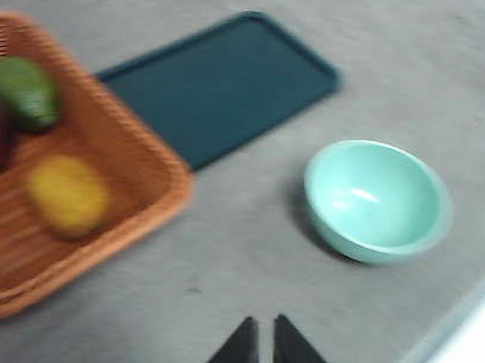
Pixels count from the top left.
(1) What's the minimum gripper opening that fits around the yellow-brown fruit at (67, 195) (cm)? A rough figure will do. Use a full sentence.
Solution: To grasp the yellow-brown fruit at (67, 195), the gripper must open about 5 centimeters.
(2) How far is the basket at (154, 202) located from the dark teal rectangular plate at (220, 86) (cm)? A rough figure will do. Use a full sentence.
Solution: The vector from the basket at (154, 202) to the dark teal rectangular plate at (220, 86) has a length of 19 centimeters.
